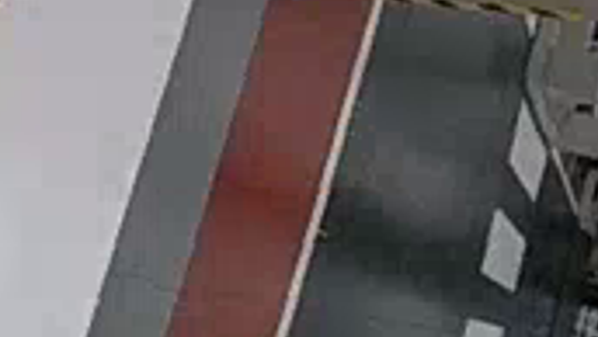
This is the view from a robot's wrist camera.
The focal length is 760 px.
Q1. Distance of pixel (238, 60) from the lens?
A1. 240.4 cm

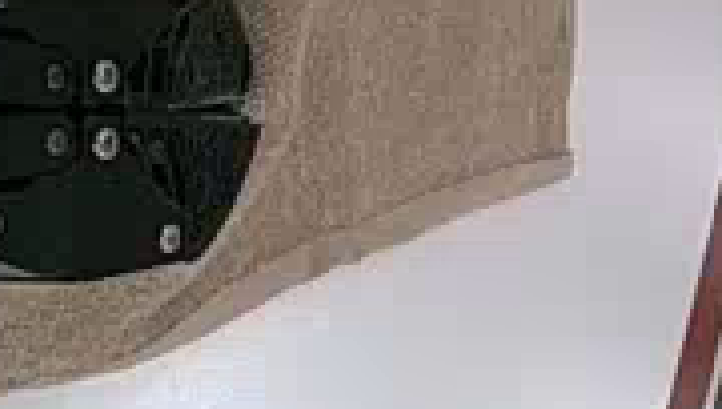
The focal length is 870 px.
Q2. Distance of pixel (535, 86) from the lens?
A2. 40.1 cm

